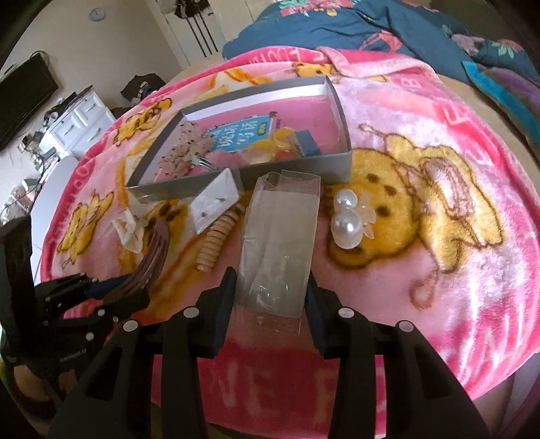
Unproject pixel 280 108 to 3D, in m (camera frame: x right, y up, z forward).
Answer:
(0.021, 0.190, 0.312)

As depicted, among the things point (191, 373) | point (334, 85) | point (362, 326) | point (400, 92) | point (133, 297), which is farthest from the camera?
point (334, 85)

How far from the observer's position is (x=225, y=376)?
0.424ft

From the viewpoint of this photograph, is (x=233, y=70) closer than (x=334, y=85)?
No

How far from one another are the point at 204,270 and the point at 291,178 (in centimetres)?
11.3

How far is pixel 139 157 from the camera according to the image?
14.77 inches

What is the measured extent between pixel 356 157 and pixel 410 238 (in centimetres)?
11.2

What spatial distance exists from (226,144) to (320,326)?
0.911ft

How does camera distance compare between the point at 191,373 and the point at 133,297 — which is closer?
the point at 191,373

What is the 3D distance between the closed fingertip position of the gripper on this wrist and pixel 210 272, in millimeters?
76

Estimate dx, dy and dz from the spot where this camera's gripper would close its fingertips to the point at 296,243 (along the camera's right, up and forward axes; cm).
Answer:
(1.4, 2.5, -2.3)

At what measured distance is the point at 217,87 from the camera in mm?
481

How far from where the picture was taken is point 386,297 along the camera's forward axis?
0.127 meters

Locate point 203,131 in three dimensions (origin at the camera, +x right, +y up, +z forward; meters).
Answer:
(-0.120, 0.167, 0.343)

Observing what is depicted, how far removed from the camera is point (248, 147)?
9.68 inches

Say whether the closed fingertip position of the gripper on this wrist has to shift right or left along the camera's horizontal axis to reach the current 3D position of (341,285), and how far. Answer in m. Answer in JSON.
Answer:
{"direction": "right", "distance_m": 0.054}

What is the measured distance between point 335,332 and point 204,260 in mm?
139

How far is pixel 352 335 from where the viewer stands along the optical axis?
2.44 inches

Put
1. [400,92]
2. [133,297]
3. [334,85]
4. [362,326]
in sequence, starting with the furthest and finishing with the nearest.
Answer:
[334,85] > [400,92] > [133,297] > [362,326]

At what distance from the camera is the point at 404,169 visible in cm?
18.1

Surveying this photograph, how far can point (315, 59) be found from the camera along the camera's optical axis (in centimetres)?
37.9

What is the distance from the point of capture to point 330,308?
0.270ft

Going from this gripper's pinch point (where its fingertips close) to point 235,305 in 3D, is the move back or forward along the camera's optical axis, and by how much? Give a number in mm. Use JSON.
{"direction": "back", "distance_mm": 24}

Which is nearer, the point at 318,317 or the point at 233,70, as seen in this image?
the point at 318,317

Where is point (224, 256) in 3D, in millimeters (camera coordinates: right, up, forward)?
(-40, -32, 187)

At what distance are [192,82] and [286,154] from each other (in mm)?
519

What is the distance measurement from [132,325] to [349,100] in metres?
0.367
